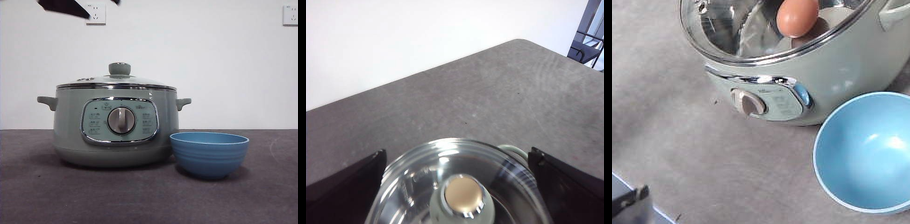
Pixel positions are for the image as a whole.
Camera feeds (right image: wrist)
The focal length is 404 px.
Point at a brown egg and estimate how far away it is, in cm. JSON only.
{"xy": [797, 11], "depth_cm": 44.6}
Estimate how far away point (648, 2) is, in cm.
72.6
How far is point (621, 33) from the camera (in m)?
0.710
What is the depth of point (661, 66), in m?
0.625
